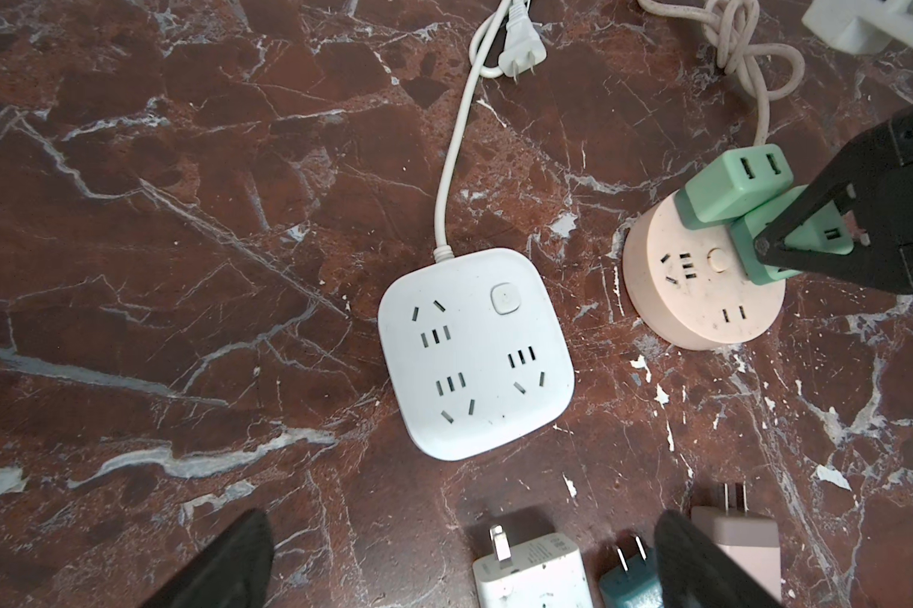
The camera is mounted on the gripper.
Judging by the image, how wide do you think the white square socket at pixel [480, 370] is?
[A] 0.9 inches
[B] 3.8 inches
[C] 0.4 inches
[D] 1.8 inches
[B]
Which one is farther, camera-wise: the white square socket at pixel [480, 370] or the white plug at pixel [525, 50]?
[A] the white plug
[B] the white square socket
[A]
